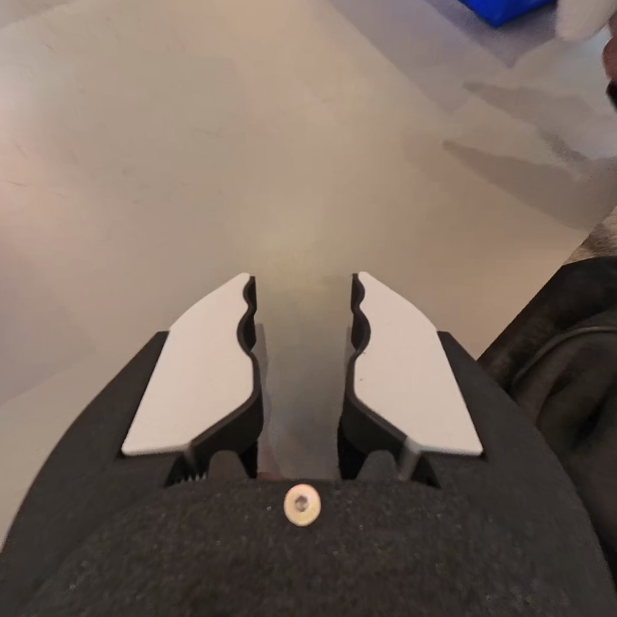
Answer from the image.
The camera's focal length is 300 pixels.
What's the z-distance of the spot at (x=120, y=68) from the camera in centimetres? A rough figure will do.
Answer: About 22 centimeters.
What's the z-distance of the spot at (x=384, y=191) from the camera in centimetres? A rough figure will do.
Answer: About 20 centimeters.
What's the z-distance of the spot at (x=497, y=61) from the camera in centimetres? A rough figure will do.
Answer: About 25 centimeters.
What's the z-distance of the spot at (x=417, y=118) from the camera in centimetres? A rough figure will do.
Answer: About 22 centimeters.
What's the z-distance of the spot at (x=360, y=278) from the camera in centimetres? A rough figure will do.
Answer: About 12 centimeters.
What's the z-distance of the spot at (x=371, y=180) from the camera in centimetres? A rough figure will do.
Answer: About 20 centimeters.
